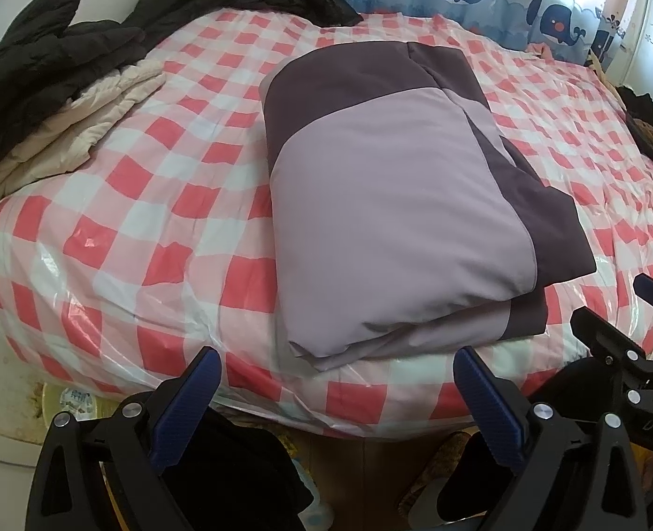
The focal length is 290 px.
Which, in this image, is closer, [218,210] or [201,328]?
[201,328]

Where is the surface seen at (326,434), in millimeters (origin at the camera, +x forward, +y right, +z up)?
(296, -1, -197)

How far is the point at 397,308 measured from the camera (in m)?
0.17

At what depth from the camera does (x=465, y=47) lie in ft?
2.15

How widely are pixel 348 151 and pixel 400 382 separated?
0.676 feet

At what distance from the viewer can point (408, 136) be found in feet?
0.67

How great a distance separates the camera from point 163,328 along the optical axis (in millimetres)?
243

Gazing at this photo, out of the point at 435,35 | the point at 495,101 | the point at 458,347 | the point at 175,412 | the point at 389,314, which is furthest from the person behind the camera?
the point at 435,35

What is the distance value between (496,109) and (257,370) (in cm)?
70.8

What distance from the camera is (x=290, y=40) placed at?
633mm

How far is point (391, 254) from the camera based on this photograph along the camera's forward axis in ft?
0.57

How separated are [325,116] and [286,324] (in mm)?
176

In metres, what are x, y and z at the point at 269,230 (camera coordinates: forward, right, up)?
(0.314, -0.063, 0.038)

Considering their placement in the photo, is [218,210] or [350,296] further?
[218,210]

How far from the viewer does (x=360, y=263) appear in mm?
178

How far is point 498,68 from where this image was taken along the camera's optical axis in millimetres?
634

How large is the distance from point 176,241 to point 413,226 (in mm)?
258

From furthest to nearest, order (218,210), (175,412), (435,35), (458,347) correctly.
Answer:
1. (435,35)
2. (218,210)
3. (458,347)
4. (175,412)

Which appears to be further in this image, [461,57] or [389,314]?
[461,57]

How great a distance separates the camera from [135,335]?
0.24m

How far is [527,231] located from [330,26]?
0.99 meters

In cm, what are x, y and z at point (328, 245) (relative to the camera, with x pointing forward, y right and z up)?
(19.0, 0.2, 1.3)

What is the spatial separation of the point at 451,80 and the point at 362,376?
0.31m
